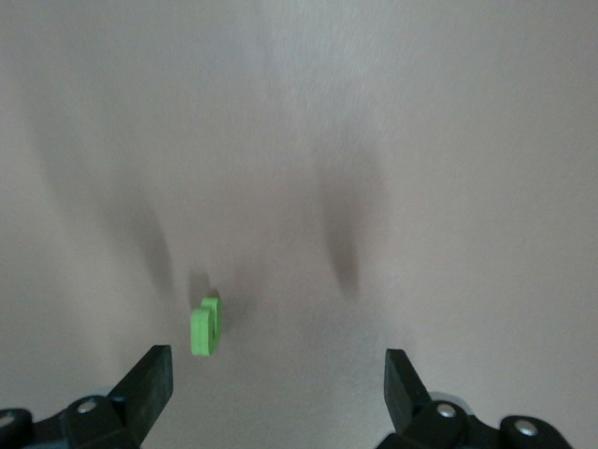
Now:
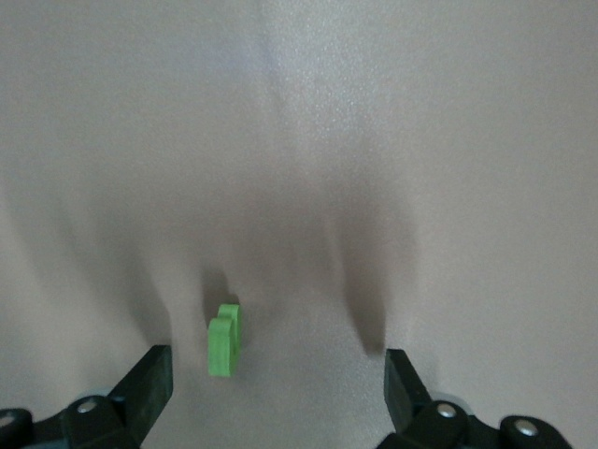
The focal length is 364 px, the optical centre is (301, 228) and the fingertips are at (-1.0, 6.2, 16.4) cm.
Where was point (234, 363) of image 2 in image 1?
[214, 344]
